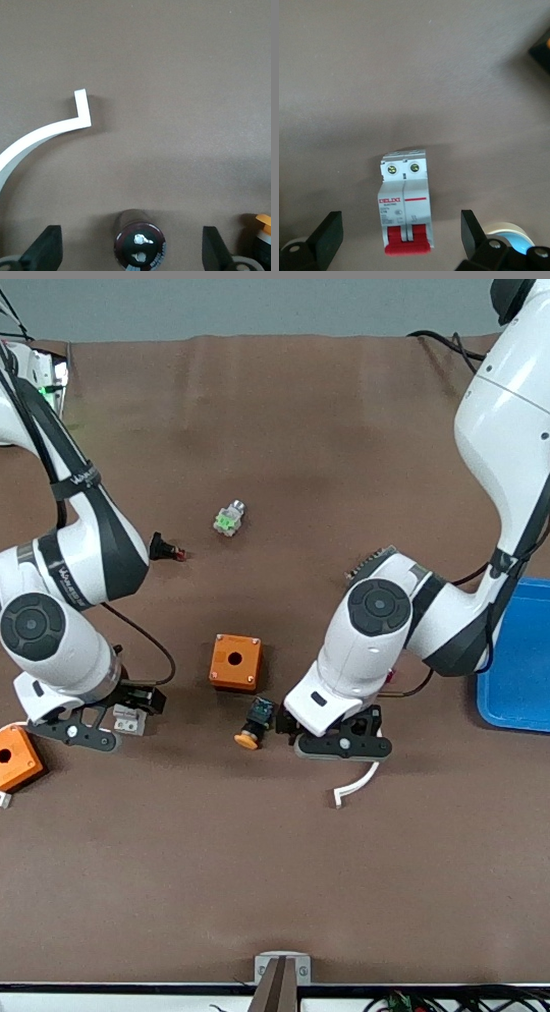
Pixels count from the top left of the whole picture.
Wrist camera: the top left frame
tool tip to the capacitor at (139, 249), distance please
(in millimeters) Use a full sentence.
From the end effector fingertips to the capacitor at (139, 249) it is 17 mm.

